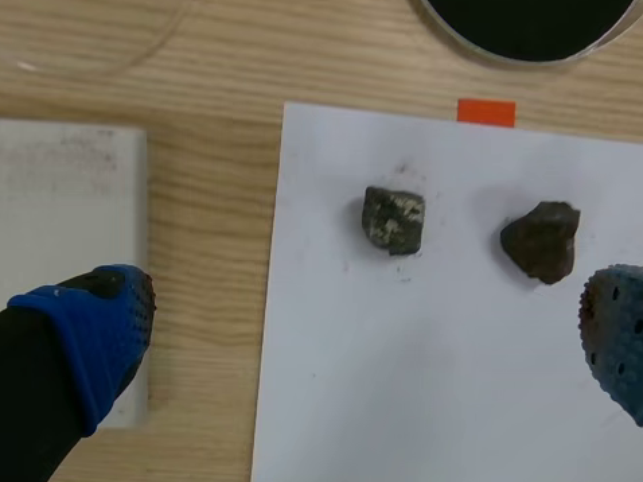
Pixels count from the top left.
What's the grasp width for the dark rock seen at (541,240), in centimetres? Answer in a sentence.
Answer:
The physical width of the dark rock seen at (541,240) comes out to 2.3 cm.
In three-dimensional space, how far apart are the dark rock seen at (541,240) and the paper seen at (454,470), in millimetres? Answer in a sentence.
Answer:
Measured in 3D, the distance from the dark rock seen at (541,240) to the paper seen at (454,470) is 94 mm.
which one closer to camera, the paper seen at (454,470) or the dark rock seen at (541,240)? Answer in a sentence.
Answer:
Weighing the paper seen at (454,470) against the dark rock seen at (541,240) for camera distance, the nearer is the dark rock.
